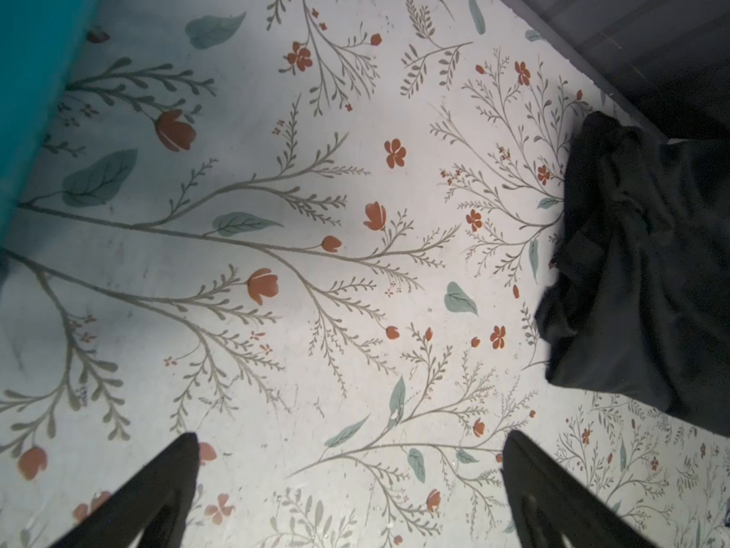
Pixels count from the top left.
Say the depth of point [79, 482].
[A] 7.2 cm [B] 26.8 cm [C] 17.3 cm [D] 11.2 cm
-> D
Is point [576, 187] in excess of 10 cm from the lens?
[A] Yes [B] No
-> A
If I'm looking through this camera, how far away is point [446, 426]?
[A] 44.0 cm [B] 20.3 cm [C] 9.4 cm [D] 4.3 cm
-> B
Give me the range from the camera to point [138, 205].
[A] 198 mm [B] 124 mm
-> B
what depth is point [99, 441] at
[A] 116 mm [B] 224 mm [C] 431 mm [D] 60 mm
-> A
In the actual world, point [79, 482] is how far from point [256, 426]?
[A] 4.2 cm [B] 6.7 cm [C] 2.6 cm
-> B
